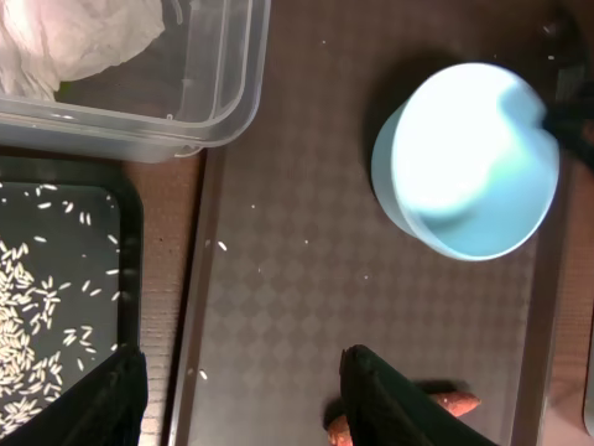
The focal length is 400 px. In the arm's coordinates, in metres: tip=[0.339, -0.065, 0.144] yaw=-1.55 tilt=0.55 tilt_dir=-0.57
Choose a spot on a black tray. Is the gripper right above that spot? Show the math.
Black tray: pixel (130, 248)
Going straight down, the gripper lands at: (158, 277)
Offset right in the picture ≈ -0.016 m
Offset up in the picture ≈ 0.018 m
Picture right, in the arm's axes = (cos(yaw), sin(yaw)) = (cos(-1.55), sin(-1.55)) = (0.021, -1.000)
Picture up, in the arm's axes = (-sin(yaw), cos(yaw)) = (1.000, 0.021)
Move = offset right × picture right + offset up × picture up = -0.016 × (0.021, -1.000) + 0.018 × (1.000, 0.021) = (0.018, 0.016) m
Goal = tip + move = (0.339, -0.065) + (0.018, 0.016) = (0.357, -0.049) m
Distance to move = √(0.018² + 0.016²) = 0.024 m
Lined up (within 0.02 m)? 0.024 ≥ 0.02, so no
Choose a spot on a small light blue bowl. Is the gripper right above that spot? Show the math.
Small light blue bowl: pixel (467, 161)
Going straight down, the gripper lands at: (158, 277)
Offset right in the picture ≈ 0.208 m
Offset up in the picture ≈ 0.078 m
Picture right, in the arm's axes = (cos(yaw), sin(yaw)) = (cos(-1.55), sin(-1.55)) = (0.021, -1.000)
Picture up, in the arm's axes = (-sin(yaw), cos(yaw)) = (1.000, 0.021)
Move = offset right × picture right + offset up × picture up = 0.208 × (0.021, -1.000) + 0.078 × (1.000, 0.021) = (0.082, -0.206) m
Goal = tip + move = (0.339, -0.065) + (0.082, -0.206) = (0.421, -0.271) m
Distance to move = √(0.082² + (-0.206)²) = 0.222 m
Lined up (within 0.02 m)? 0.222 ≥ 0.02, so no
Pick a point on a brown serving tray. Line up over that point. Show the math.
Brown serving tray: pixel (339, 273)
Going straight down, the gripper lands at: (158, 277)
Offset right in the picture ≈ 0.121 m
Offset up in the picture ≈ -0.001 m
Picture right, in the arm's axes = (cos(yaw), sin(yaw)) = (cos(-1.55), sin(-1.55)) = (0.021, -1.000)
Picture up, in the arm's axes = (-sin(yaw), cos(yaw)) = (1.000, 0.021)
Move = offset right × picture right + offset up × picture up = 0.121 × (0.021, -1.000) + (-0.001) × (1.000, 0.021) = (0.002, -0.121) m
Goal = tip + move = (0.339, -0.065) + (0.002, -0.121) = (0.341, -0.186) m
Distance to move = √(0.002² + (-0.121)²) = 0.121 m
Lined up before moving (within 0.02 m)? 0.121 ≥ 0.02, so no
